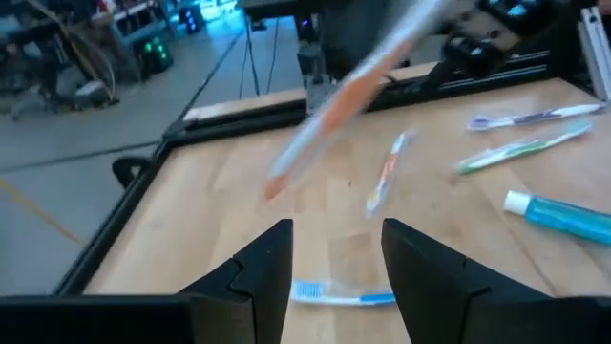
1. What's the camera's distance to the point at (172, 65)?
474.5 cm
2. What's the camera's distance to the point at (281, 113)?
61.1 cm
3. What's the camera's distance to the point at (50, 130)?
357.8 cm
